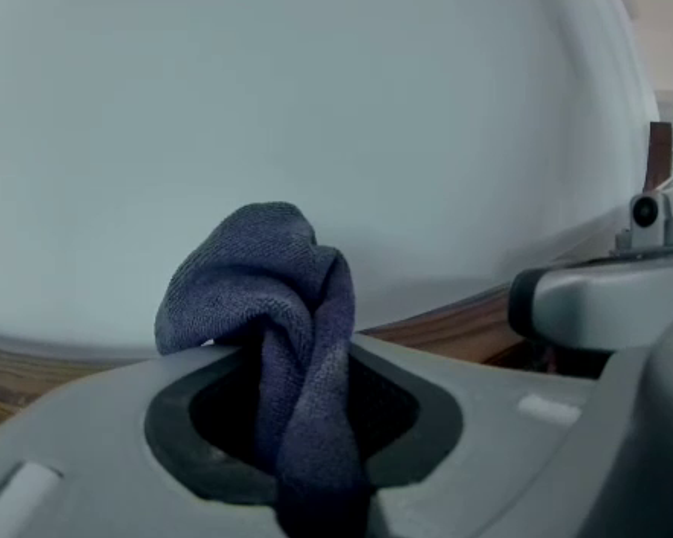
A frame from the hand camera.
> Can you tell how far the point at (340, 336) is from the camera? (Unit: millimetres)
Close to 94 millimetres.
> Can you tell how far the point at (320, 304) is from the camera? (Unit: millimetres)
Close to 100 millimetres.
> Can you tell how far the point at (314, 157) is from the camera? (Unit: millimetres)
Close to 132 millimetres.
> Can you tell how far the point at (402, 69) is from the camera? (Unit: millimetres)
Close to 120 millimetres.
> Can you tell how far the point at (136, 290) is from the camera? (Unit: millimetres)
Close to 143 millimetres.
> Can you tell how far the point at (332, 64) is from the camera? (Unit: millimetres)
Close to 107 millimetres.
